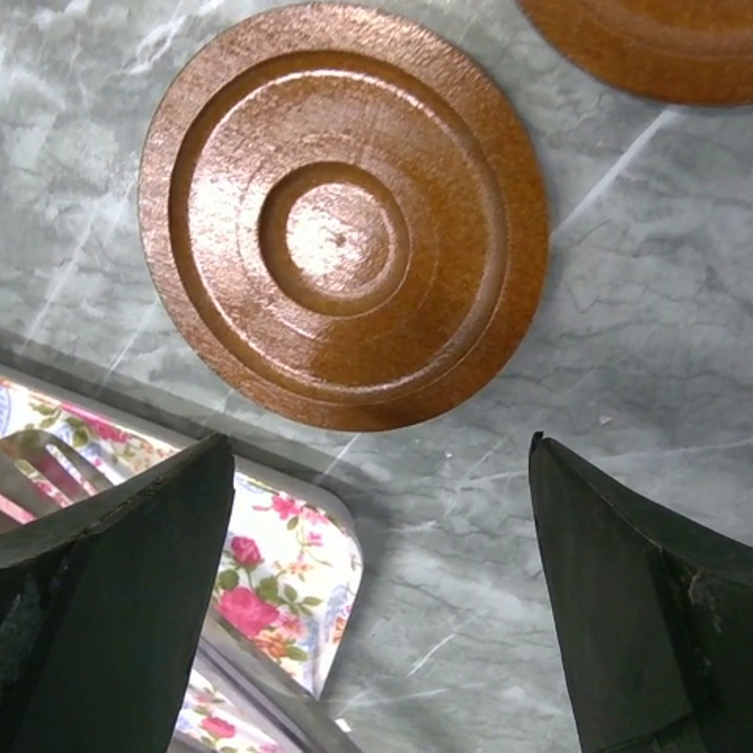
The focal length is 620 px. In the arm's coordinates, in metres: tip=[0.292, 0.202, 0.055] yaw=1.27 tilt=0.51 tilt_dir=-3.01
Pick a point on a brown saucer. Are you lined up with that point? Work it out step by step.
Brown saucer: at (344, 204)
Where the gripper would land: (407, 400)
Error right in the picture ≈ -0.018 m
Error up in the picture ≈ 0.053 m
Picture right, in the arm's axes = (cos(yaw), sin(yaw)) = (cos(1.27), sin(1.27)) = (0.296, 0.955)
Picture up, in the arm's axes = (-sin(yaw), cos(yaw)) = (-0.955, 0.296)
Move = error right × picture right + error up × picture up = -0.018 × (0.296, 0.955) + 0.053 × (-0.955, 0.296) = (-0.056, -0.002) m
New position = tip + move = (0.292, 0.202) + (-0.056, -0.002) = (0.236, 0.200) m
Length of the move = √((-0.056)² + (-0.002)²) = 0.056 m
Lined up (within 0.02 m)? 0.056 ≥ 0.02, so no
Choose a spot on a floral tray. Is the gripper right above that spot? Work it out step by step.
Floral tray: at (291, 568)
Where the gripper would land: (407, 400)
Error right in the picture ≈ -0.045 m
Error up in the picture ≈ -0.077 m
Picture right, in the arm's axes = (cos(yaw), sin(yaw)) = (cos(1.27), sin(1.27)) = (0.296, 0.955)
Picture up, in the arm's axes = (-sin(yaw), cos(yaw)) = (-0.955, 0.296)
Move = error right × picture right + error up × picture up = -0.045 × (0.296, 0.955) + (-0.077) × (-0.955, 0.296) = (0.060, -0.066) m
New position = tip + move = (0.292, 0.202) + (0.060, -0.066) = (0.352, 0.136) m
Length of the move = √(0.060² + (-0.066)²) = 0.089 m
Lined up (within 0.02 m)? 0.089 ≥ 0.02, so no
